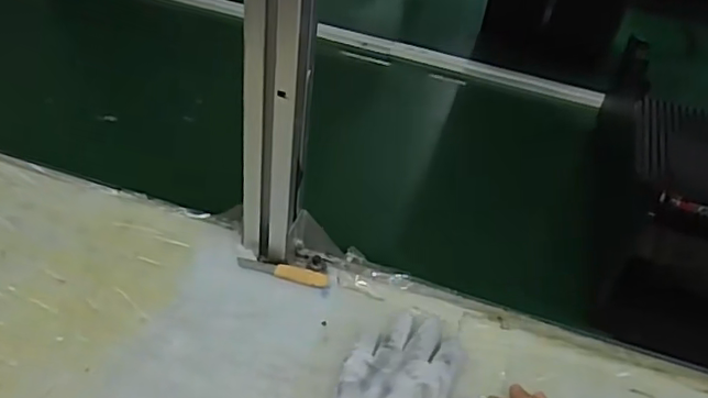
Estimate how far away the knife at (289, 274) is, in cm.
55.8
